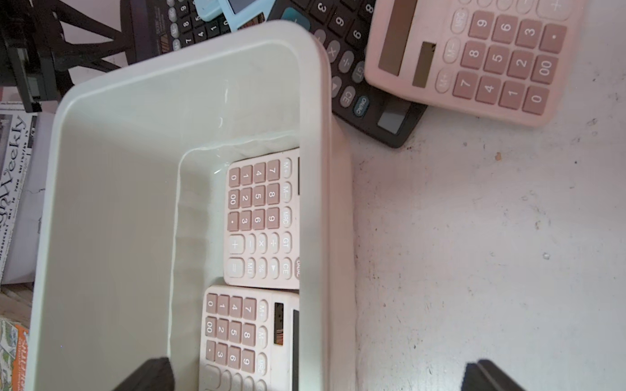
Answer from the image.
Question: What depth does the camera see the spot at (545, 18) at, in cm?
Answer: Around 22 centimetres

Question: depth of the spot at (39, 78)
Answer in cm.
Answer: Around 29 centimetres

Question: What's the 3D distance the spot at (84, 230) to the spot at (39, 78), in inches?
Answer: Around 7 inches

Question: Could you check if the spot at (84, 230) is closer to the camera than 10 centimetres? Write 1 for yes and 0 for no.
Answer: 0

